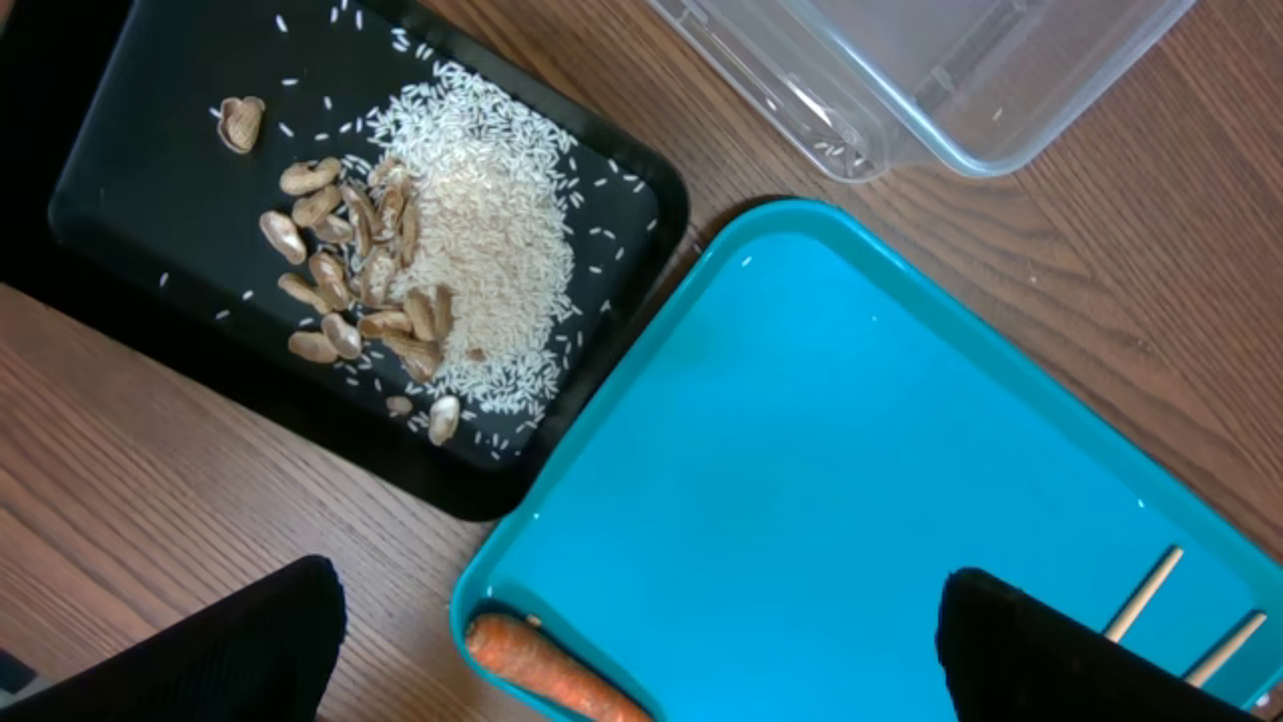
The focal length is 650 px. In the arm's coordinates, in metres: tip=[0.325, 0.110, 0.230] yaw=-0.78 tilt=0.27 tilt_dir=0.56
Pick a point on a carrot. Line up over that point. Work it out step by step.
Carrot: pixel (514, 652)
Going straight down, the gripper lands at: (612, 341)
Error right in the image: about -0.050 m
Error up in the image: about -0.160 m
Image right, in the arm's axes = (cos(yaw), sin(yaw)) = (cos(-0.78), sin(-0.78)) = (0.711, -0.703)
Image up, in the arm's axes = (-sin(yaw), cos(yaw)) = (0.703, 0.711)
Move = error right * image right + error up * image up = -0.050 * (0.711, -0.703) + (-0.160) * (0.703, 0.711) = (-0.148, -0.079) m
New position = tip + move = (0.325, 0.110) + (-0.148, -0.079) = (0.177, 0.031) m
Distance to move = sqrt((-0.148)^2 + (-0.079)^2) = 0.168 m
Already lined up (within 0.02 m)? 0.168 >= 0.02, so no
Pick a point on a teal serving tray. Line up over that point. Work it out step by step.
Teal serving tray: pixel (822, 452)
Going straight down, the gripper lands at: (612, 341)
Error right in the image: about 0.110 m
Error up in the image: about -0.059 m
Image right, in the arm's axes = (cos(yaw), sin(yaw)) = (cos(-0.78), sin(-0.78)) = (0.711, -0.703)
Image up, in the arm's axes = (-sin(yaw), cos(yaw)) = (0.703, 0.711)
Move = error right * image right + error up * image up = 0.110 * (0.711, -0.703) + (-0.059) * (0.703, 0.711) = (0.037, -0.119) m
New position = tip + move = (0.325, 0.110) + (0.037, -0.119) = (0.362, -0.009) m
Distance to move = sqrt(0.037^2 + (-0.119)^2) = 0.125 m
Already lined up (within 0.02 m)? 0.125 >= 0.02, so no
